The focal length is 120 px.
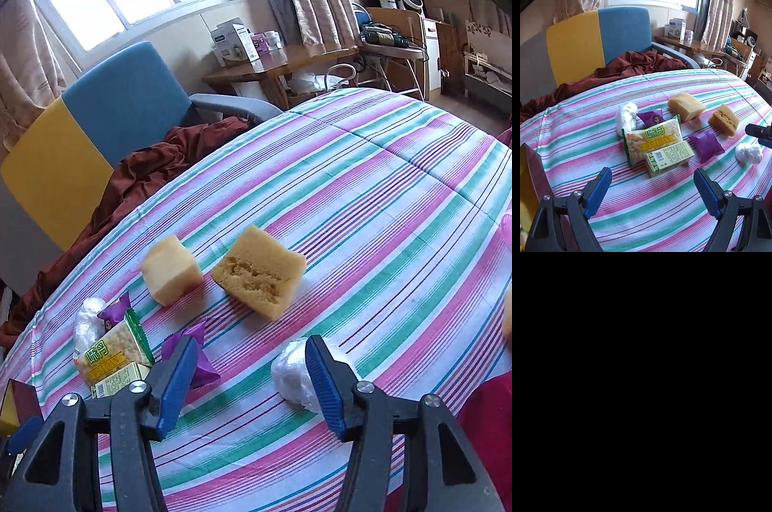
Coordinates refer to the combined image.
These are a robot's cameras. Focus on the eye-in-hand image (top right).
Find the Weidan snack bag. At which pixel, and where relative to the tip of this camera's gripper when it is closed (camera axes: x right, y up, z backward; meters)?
(653, 141), offset (0.005, 0.021, -0.058)

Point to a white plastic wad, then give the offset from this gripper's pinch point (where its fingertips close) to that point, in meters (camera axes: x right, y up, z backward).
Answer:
(626, 118), offset (-0.041, 0.059, -0.082)

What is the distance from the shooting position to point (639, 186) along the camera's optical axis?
16.6 centimetres

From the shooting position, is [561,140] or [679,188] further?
[561,140]

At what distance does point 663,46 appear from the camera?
72.1 centimetres

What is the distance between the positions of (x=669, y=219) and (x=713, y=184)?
10.7cm

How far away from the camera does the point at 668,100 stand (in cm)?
27.0

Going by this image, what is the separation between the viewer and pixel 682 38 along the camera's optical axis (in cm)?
89.7

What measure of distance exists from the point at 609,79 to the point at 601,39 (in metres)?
0.524

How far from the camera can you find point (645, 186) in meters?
0.166

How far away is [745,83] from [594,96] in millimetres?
738

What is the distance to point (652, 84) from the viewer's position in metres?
0.346

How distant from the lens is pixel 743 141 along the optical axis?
0.219 meters

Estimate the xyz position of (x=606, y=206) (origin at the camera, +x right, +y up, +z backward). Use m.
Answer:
(-0.061, -0.118, -0.141)

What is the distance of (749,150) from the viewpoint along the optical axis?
6.67 inches

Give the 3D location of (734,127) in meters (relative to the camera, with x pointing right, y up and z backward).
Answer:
(0.200, 0.001, -0.218)

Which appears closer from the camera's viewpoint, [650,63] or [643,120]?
[643,120]

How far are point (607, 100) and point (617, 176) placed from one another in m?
0.198

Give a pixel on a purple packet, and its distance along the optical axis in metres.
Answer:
(651, 119), 0.218 metres

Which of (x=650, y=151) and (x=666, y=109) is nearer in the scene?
(x=650, y=151)
